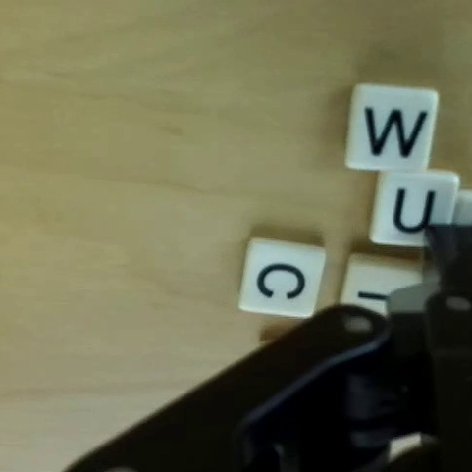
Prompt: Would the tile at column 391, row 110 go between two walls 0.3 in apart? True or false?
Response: false

